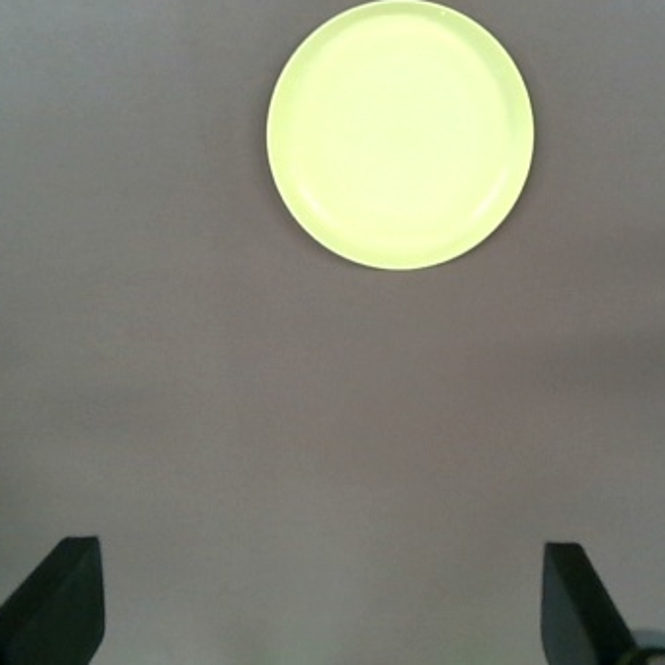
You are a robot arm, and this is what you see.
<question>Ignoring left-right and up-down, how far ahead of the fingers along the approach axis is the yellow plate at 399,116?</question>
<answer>About 38 cm along the axis.</answer>
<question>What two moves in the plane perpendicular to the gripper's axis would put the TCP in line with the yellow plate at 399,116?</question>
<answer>The gripper should go 3 cm to the right and 14 cm up.</answer>
